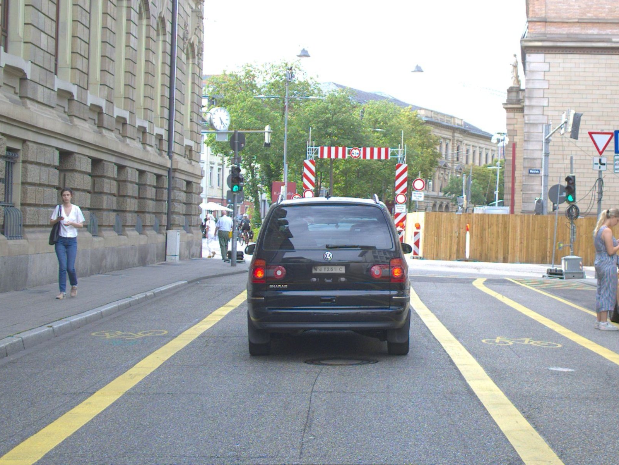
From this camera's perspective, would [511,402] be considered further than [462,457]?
Yes

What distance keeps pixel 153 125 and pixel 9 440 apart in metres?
28.0

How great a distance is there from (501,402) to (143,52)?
25548 mm

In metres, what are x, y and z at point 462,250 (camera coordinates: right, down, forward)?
(6.35, 0.74, 55.20)

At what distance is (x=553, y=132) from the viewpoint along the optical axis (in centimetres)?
5907

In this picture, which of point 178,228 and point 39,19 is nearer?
point 39,19

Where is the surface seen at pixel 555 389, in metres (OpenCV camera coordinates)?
(2.31, 1.46, 12.41)

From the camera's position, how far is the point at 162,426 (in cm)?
990

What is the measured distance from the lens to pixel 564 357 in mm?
15310

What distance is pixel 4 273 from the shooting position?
21426 mm

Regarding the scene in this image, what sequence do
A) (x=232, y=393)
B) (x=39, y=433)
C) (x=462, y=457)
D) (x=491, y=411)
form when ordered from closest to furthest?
(x=462, y=457) < (x=39, y=433) < (x=491, y=411) < (x=232, y=393)

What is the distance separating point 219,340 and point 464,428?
7389 mm

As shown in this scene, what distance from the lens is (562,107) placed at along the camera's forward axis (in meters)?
59.0

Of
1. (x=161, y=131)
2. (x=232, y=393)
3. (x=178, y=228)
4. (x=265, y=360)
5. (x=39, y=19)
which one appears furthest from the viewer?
(x=178, y=228)

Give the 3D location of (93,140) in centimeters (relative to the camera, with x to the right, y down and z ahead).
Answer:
(-463, -196, 2835)

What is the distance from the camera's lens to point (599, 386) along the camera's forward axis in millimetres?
12752

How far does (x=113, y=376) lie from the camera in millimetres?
13009

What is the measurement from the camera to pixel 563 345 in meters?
16.9

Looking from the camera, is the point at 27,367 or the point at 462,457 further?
the point at 27,367

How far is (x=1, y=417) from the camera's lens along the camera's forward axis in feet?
33.9

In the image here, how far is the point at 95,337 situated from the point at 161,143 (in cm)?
2166

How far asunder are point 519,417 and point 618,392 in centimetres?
235

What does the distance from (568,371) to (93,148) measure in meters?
17.1
